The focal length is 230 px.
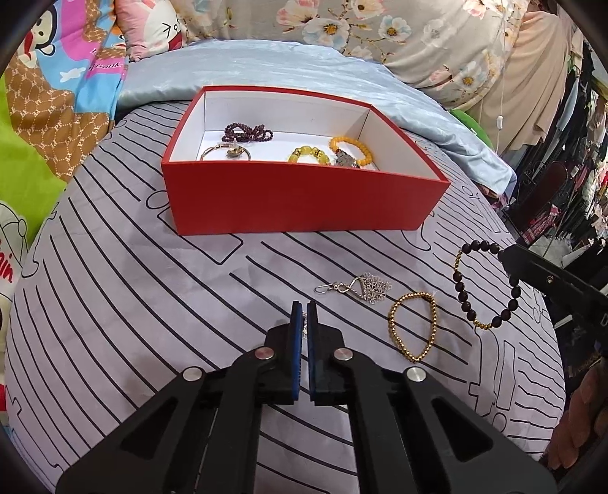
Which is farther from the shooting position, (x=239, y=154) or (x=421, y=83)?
(x=421, y=83)

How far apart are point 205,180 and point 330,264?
108mm

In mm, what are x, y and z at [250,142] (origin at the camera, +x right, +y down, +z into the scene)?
(-66, -127, 259)

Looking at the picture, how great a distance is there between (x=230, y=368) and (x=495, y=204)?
3.476 feet

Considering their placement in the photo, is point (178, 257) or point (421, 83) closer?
point (178, 257)

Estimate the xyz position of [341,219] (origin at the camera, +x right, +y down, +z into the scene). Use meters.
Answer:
(0.030, -0.022, 0.186)

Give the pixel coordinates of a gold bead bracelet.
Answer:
[412,327]

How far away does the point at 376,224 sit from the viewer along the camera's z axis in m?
0.203

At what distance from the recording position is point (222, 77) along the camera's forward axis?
1.084ft

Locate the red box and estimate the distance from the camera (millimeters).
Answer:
(304, 201), 161 millimeters

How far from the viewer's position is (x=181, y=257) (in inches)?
5.94

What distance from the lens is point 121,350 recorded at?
0.333ft

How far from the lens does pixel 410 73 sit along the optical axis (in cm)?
89.8

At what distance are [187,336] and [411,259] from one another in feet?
0.632

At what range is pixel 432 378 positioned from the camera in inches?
2.42

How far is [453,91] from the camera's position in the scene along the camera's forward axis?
0.867 meters

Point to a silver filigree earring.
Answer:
(304, 331)

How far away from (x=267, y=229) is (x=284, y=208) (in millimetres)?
25

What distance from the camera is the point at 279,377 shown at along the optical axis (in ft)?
0.236

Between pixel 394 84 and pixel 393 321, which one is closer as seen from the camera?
pixel 393 321
